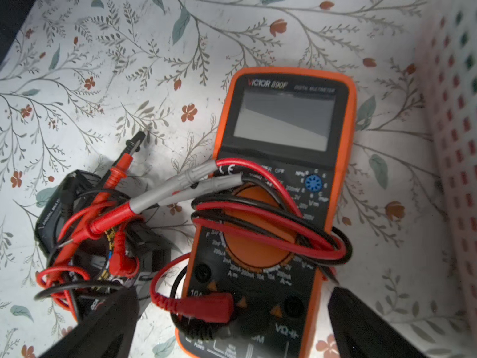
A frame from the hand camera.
Question: Reading the photo as a north-up map, which of the grey-sleeved probes at [172, 189] or the Victor multimeter at [285, 121] would you reach first when walking in from its northern edge?
Answer: the Victor multimeter

Question: Should a hand pushing the grey-sleeved probes at [172, 189] toward the gripper rest on its right side, camera's view?
Answer: no

Question: If a reach ended at the Victor multimeter at [285, 121] instead of the grey-sleeved probes at [172, 189], which way must the arm go to fix it, left or right?
Answer: left

